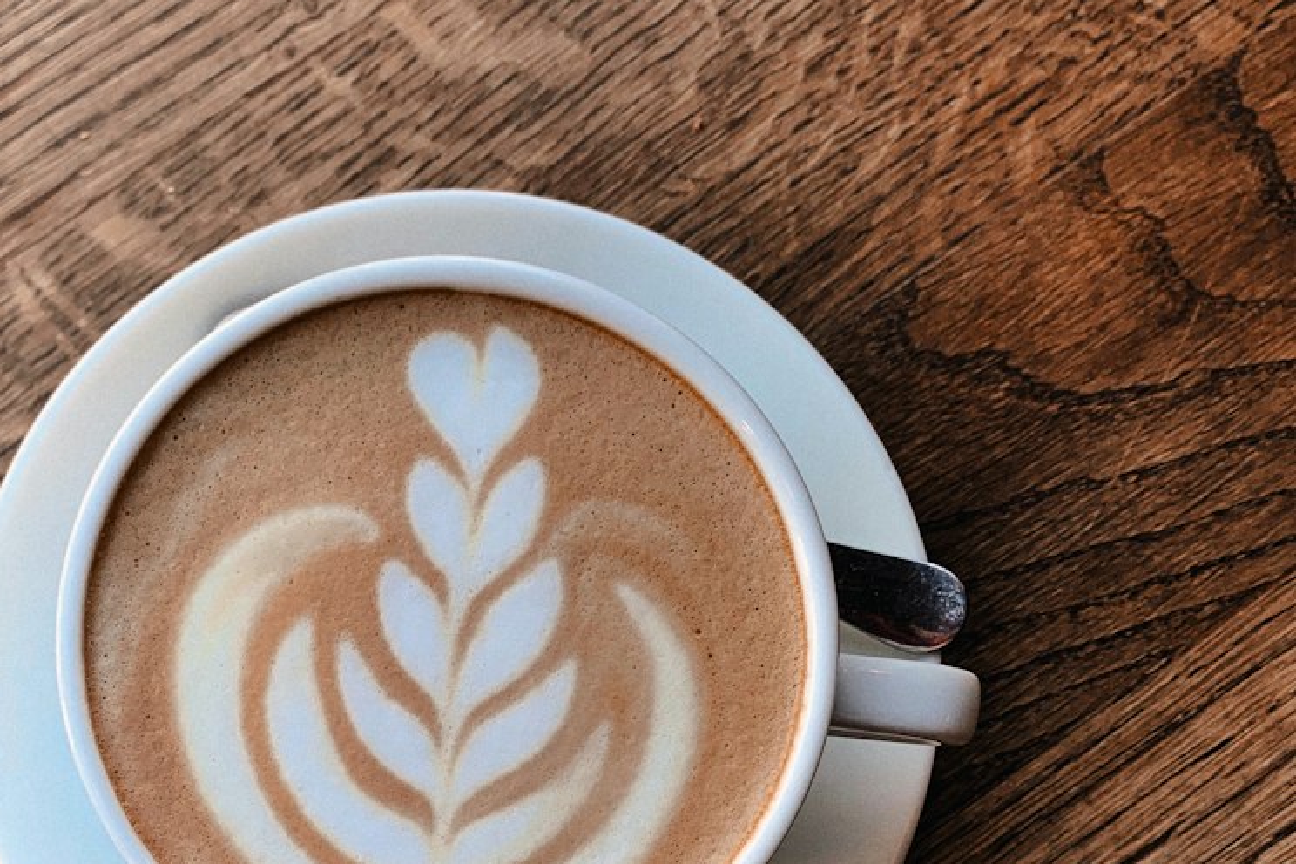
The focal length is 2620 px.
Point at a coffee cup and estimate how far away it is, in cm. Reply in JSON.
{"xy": [457, 643], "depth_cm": 37.0}
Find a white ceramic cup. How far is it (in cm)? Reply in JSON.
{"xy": [823, 688], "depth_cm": 36.1}
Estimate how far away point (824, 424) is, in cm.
39.1
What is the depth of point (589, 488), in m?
0.369
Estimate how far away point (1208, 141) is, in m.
0.415
